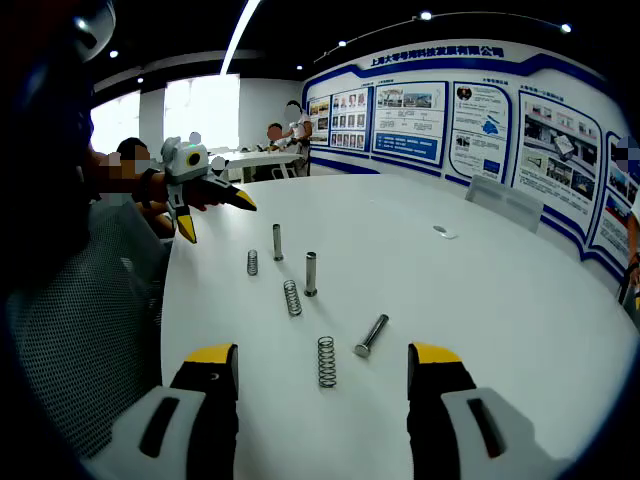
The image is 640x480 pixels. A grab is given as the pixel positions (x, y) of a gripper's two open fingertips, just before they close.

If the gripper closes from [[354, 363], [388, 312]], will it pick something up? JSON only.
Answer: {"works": true}

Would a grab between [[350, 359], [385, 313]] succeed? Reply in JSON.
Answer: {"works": true}

